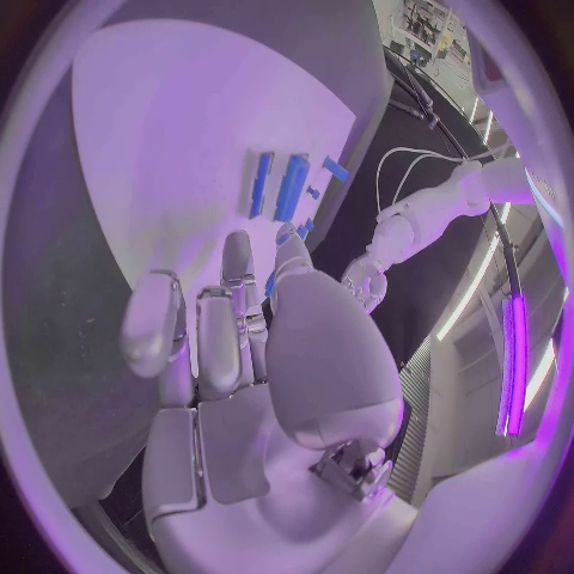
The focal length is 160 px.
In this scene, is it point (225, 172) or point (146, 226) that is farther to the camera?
point (225, 172)

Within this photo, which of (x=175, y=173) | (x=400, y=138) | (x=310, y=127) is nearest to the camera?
(x=175, y=173)

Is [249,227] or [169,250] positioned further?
[249,227]

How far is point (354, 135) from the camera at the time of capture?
0.304 metres

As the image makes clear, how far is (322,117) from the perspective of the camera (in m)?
0.160

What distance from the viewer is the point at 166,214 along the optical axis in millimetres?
86

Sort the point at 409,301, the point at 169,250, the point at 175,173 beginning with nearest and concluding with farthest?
the point at 175,173
the point at 169,250
the point at 409,301

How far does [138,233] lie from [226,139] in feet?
0.251

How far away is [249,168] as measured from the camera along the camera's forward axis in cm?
12.5

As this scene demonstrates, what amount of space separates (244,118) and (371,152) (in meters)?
0.742

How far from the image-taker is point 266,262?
0.288 meters

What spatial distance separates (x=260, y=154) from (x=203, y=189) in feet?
0.191

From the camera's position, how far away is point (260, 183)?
0.133m

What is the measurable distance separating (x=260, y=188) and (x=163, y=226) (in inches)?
3.40

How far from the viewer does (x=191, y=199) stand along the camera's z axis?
96 millimetres

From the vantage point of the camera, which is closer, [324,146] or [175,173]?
[175,173]

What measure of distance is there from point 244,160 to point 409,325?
1.180m

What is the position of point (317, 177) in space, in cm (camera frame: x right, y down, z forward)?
(6.3, -15.3, 25.5)

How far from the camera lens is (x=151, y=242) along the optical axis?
8.5 cm

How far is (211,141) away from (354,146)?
440 mm

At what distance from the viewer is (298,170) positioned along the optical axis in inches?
5.62

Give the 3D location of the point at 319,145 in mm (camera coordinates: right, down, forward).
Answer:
(56, -165, 197)

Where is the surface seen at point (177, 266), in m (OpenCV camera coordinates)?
(-0.086, -0.013, 0.118)
